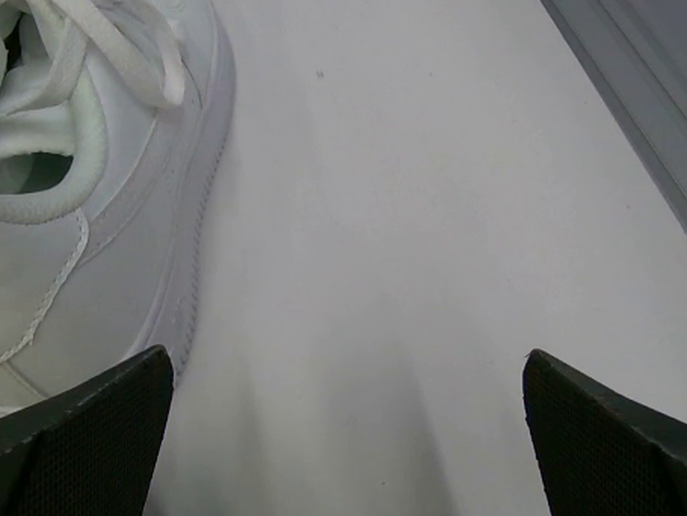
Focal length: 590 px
For this photo, is pixel (150, 279) or pixel (486, 27) closer to the camera?
Pixel (150, 279).

Which is closer: pixel (675, 310), pixel (109, 14)?
Pixel (109, 14).

Give me the range from the camera to pixel (221, 415).
~8.4 inches.

Estimate depth: pixel (299, 290).
~9.5 inches.

Tell me how far into the scene pixel (441, 187) sits, measured from the camera.
~10.7 inches.

Estimate how far pixel (441, 187) lies from pixel (486, 27) in the physical scene.
~4.8 inches.

how far apart pixel (150, 279) and pixel (221, 415)
~2.2 inches.

